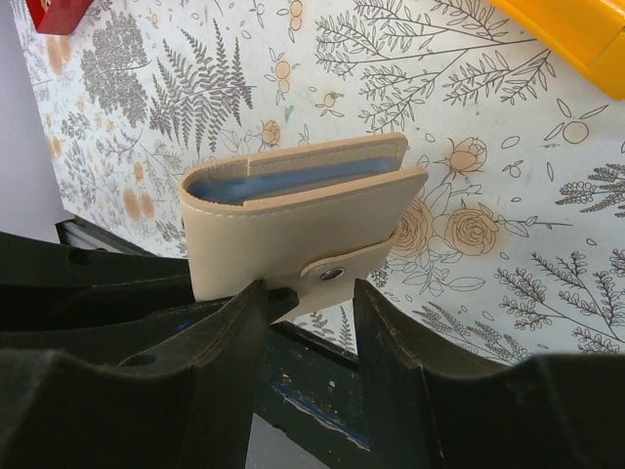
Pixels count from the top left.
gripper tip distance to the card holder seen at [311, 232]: 3.4 cm
